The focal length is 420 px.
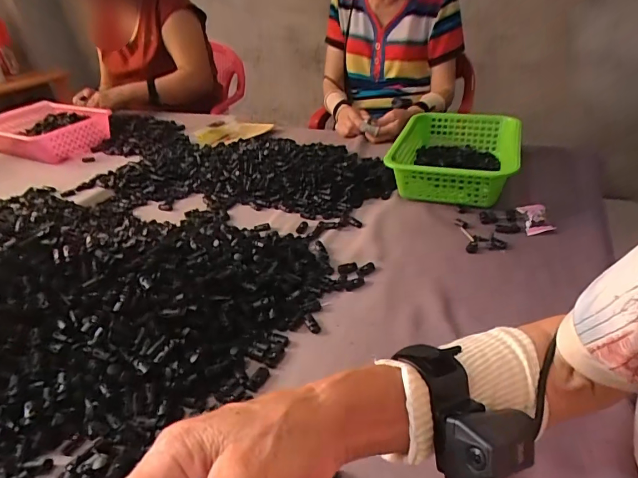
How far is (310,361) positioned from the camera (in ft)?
1.606

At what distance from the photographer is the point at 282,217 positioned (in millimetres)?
753

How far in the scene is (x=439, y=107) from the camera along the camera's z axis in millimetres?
1087

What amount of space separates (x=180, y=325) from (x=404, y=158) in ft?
1.820

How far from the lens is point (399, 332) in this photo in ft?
1.692

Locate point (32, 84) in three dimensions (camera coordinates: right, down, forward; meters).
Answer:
(-1.309, -0.708, 1.979)

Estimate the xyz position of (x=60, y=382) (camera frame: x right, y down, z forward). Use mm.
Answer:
(-262, 146, 439)

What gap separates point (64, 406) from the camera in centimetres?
43.0

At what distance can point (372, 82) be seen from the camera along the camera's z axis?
125.8cm

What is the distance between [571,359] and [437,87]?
105.0cm

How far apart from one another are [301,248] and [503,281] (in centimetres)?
29.0

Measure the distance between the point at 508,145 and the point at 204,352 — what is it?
0.708 m

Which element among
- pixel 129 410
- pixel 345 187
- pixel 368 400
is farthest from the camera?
pixel 345 187

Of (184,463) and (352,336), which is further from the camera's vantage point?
(352,336)

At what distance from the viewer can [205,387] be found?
1.488 feet

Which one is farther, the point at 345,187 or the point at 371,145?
the point at 371,145

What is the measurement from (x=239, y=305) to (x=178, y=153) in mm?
552

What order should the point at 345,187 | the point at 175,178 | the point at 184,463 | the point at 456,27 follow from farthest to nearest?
the point at 456,27
the point at 175,178
the point at 345,187
the point at 184,463

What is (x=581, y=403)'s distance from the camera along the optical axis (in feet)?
0.992

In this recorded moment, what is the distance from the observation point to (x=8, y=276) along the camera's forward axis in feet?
1.582

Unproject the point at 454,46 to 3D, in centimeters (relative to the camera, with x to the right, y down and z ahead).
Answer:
(38.3, -54.5, 117.6)

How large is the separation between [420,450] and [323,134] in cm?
93.5

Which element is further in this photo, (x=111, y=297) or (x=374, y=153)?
(x=374, y=153)
